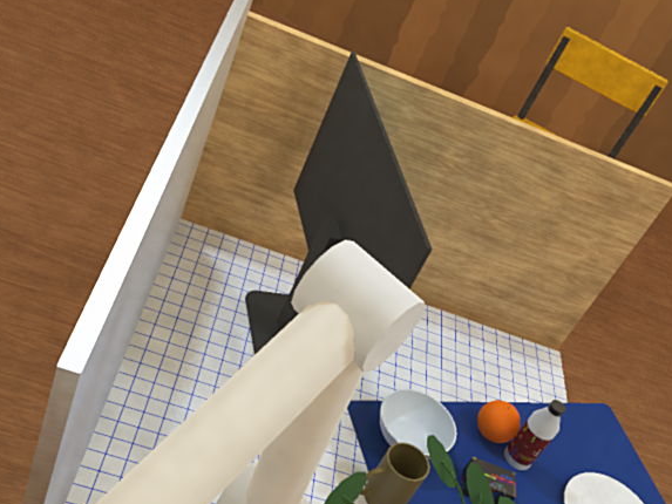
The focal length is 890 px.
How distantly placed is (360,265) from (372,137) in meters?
0.630

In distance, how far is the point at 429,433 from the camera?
5.458ft

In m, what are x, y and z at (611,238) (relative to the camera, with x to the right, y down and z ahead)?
(0.582, -0.029, 1.861)

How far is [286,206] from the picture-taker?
1.893 meters

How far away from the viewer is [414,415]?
1.678 metres

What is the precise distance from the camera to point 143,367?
1558 millimetres

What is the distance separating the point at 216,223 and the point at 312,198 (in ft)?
0.970

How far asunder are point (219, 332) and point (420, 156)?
52.6cm

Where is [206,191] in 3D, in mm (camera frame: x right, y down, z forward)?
(-269, -126, 1889)

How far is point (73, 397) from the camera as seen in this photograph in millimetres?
796

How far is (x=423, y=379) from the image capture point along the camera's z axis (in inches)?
70.40

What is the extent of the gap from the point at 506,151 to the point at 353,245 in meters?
0.906

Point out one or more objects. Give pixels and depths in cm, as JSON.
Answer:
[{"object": "bowl", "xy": [415, 420], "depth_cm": 167.7}]

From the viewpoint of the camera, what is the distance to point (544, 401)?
1870 mm

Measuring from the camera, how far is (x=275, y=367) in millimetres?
853
